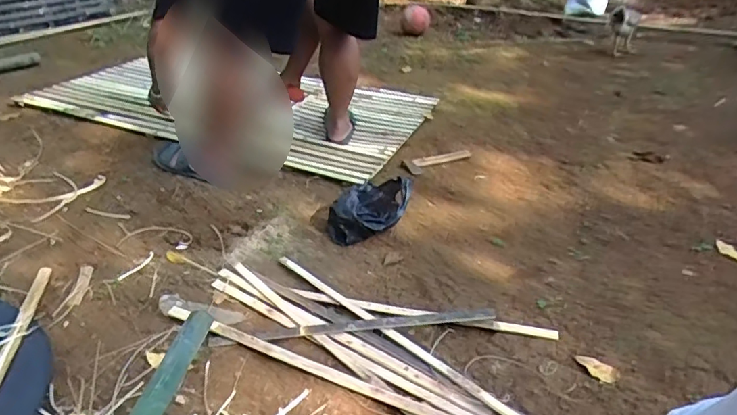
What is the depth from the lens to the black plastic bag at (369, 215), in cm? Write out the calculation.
Edge pixels: (326, 227), (412, 190)
Actual size across the line of sight ≈ 25.7 cm
Size in pixels = √((412 - 326)² + (227 - 190)²) = 94 px
Focal length ≈ 540 px
Depth = focal length · actual size / size in pixels = 540 · 25.7 / 94 = 147.6 cm
